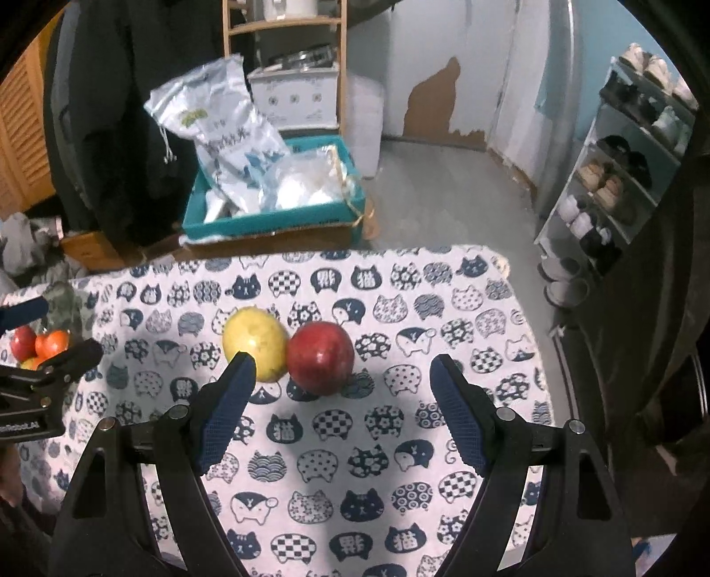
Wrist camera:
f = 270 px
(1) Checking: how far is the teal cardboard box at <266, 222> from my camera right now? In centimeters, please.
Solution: ~47.2 cm
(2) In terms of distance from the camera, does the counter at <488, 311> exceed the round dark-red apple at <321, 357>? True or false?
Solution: true
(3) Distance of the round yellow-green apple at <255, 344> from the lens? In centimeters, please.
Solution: ~25.0 cm
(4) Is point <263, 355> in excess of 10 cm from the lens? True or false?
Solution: true
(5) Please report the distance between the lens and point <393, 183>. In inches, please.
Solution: ~45.9 in
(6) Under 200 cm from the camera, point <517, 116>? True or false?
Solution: true
